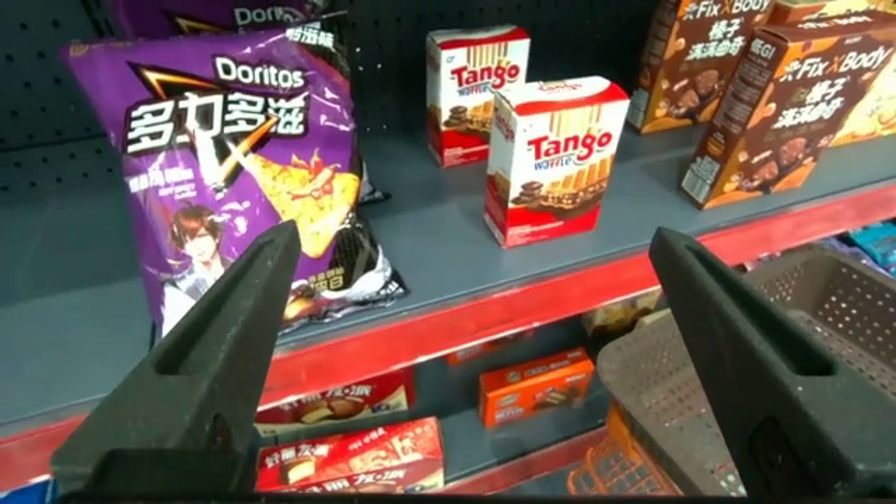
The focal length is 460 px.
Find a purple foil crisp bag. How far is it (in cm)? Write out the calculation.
Pixel: (221, 107)
Endpoints: (129, 198), (356, 147)
Size in the image = sqrt((356 - 129)^2 + (198 - 147)^2) = 233 px
Actual size: about 15.9 cm
Depth = focal length * actual size / size in the image = 460 * 15.9 / 233 = 31.4 cm
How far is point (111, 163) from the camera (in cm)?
49.5
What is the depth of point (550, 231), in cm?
43.7
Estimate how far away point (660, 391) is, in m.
0.479
